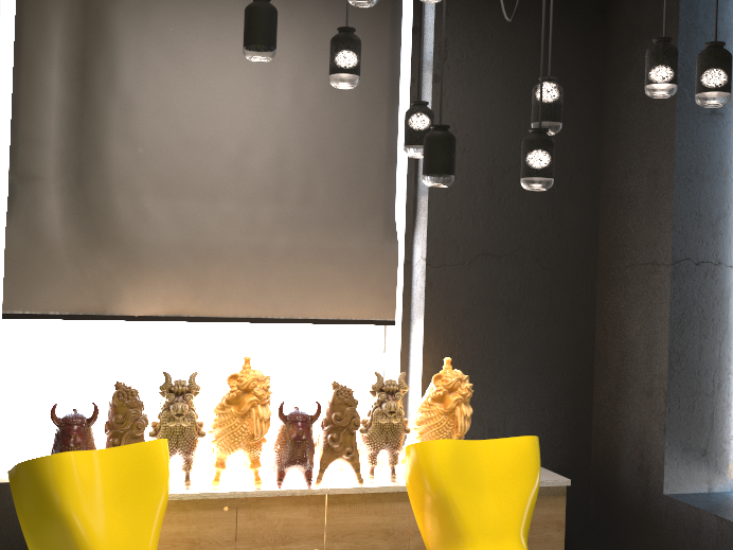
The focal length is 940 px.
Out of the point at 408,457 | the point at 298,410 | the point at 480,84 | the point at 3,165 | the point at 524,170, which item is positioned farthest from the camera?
the point at 480,84

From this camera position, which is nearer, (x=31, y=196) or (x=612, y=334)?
(x=31, y=196)

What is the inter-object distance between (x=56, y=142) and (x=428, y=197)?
2045mm

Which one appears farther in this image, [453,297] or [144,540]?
[453,297]

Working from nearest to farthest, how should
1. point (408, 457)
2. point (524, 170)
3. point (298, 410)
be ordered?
point (524, 170) < point (408, 457) < point (298, 410)

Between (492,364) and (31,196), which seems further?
(492,364)

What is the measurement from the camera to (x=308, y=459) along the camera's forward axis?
4.65m

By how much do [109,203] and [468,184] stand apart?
2.01 m

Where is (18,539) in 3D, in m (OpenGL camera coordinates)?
(-1.81, -1.38, -4.82)

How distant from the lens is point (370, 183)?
5415 mm

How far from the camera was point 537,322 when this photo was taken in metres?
5.55

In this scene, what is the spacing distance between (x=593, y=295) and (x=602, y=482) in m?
1.10

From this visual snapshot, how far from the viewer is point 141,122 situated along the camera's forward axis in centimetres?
496

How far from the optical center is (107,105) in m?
4.89

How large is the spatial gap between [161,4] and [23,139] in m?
1.03

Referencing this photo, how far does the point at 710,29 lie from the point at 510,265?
1.66 meters

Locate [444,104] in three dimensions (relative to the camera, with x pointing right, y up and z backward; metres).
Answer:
(0.44, 0.97, -5.32)

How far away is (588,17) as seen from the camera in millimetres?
5611

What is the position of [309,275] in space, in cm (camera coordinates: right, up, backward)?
(-32, 0, -530)

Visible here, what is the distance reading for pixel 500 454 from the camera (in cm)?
433

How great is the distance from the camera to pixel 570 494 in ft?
18.5

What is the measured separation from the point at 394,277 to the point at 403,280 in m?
0.06

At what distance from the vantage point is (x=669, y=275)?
5.03 metres
